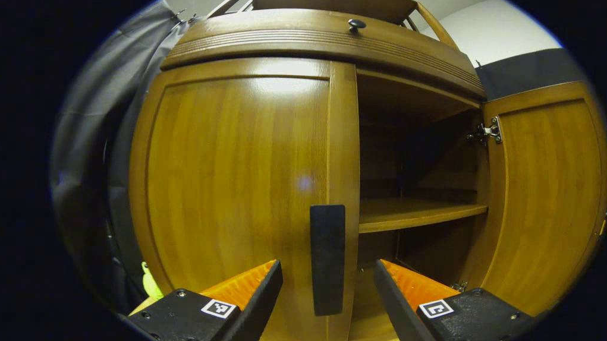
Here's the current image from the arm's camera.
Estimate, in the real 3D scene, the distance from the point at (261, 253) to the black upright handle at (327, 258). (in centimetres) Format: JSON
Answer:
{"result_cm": 7.2}
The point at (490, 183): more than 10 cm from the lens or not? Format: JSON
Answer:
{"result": true}
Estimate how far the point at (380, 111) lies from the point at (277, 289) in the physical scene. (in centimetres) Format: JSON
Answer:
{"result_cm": 38.7}
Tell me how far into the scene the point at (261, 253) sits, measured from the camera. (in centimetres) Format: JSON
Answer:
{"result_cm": 17.5}
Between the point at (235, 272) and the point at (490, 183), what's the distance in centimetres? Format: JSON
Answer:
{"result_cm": 41.1}
